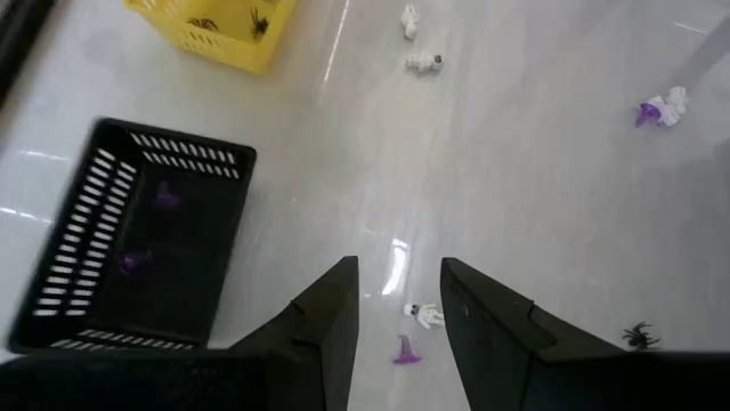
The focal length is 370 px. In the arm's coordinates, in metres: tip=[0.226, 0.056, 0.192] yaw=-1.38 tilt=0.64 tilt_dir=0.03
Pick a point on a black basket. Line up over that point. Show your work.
Black basket: at (128, 283)
Where the gripper would land: (352, 301)
Offset right in the picture ≈ -0.169 m
Offset up in the picture ≈ 0.012 m
Picture right, in the arm's axes = (cos(yaw), sin(yaw)) = (cos(-1.38), sin(-1.38)) = (0.190, -0.982)
Picture up, in the arm's axes = (-sin(yaw), cos(yaw)) = (0.982, 0.190)
Move = offset right × picture right + offset up × picture up = -0.169 × (0.190, -0.982) + 0.012 × (0.982, 0.190) = (-0.020, 0.168) m
Target = tip + move = (0.226, 0.056) + (-0.020, 0.168) = (0.206, 0.224) m
Distance to move = √((-0.020)² + 0.168²) = 0.169 m
Lined up before the move (within 0.02 m)? 0.169 ≥ 0.02, so no
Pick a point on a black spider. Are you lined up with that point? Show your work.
Black spider: at (640, 340)
Where the gripper would land: (352, 301)
Offset right in the picture ≈ 0.256 m
Offset up in the picture ≈ -0.033 m
Picture right, in the arm's axes = (cos(yaw), sin(yaw)) = (cos(-1.38), sin(-1.38)) = (0.190, -0.982)
Picture up, in the arm's axes = (-sin(yaw), cos(yaw)) = (0.982, 0.190)
Move = offset right × picture right + offset up × picture up = 0.256 × (0.190, -0.982) + (-0.033) × (0.982, 0.190) = (0.016, -0.258) m
Target = tip + move = (0.226, 0.056) + (0.016, -0.258) = (0.242, -0.202) m
Distance to move = √(0.016² + (-0.258)²) = 0.258 m
Lined up (within 0.02 m)? 0.258 ≥ 0.02, so no
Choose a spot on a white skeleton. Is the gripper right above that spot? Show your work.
White skeleton: at (427, 313)
Where the gripper would land: (352, 301)
Offset right in the picture ≈ 0.060 m
Offset up in the picture ≈ -0.010 m
Picture right, in the arm's axes = (cos(yaw), sin(yaw)) = (cos(-1.38), sin(-1.38)) = (0.190, -0.982)
Picture up, in the arm's axes = (-sin(yaw), cos(yaw)) = (0.982, 0.190)
Move = offset right × picture right + offset up × picture up = 0.060 × (0.190, -0.982) + (-0.010) × (0.982, 0.190) = (0.002, -0.061) m
Target = tip + move = (0.226, 0.056) + (0.002, -0.061) = (0.228, -0.005) m
Distance to move = √(0.002² + (-0.061)²) = 0.061 m
Lined up (within 0.02 m)? 0.061 ≥ 0.02, so no
